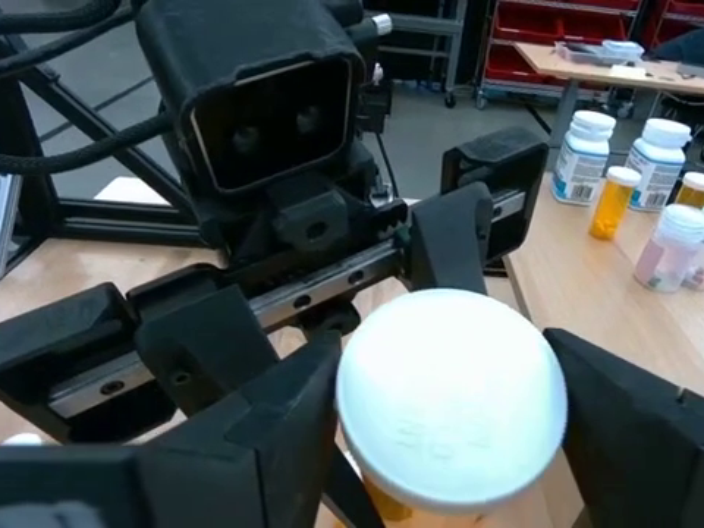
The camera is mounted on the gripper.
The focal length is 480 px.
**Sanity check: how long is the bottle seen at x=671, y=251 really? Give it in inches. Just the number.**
2.6

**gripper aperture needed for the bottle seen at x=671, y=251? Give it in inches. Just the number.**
1.3

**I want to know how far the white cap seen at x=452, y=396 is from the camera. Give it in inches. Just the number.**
3.6

